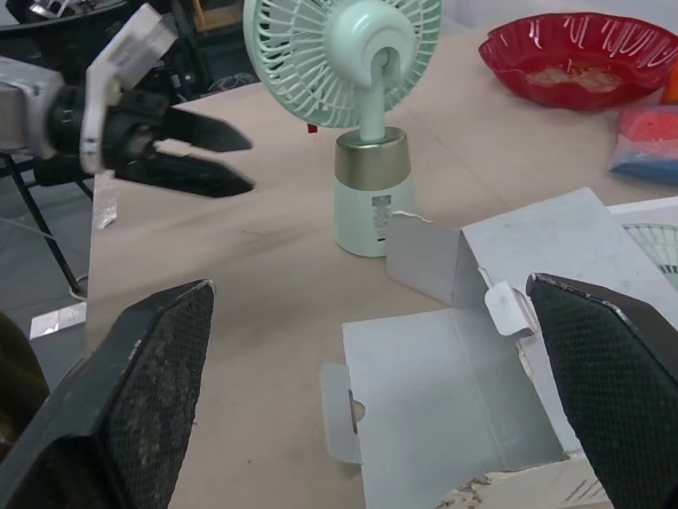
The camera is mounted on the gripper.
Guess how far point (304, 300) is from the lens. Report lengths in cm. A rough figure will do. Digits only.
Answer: 36
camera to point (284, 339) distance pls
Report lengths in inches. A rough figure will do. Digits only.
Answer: 13
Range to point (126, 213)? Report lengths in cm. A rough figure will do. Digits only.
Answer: 47
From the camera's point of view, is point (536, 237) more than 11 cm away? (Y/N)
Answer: Y.
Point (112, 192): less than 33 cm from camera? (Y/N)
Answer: N.
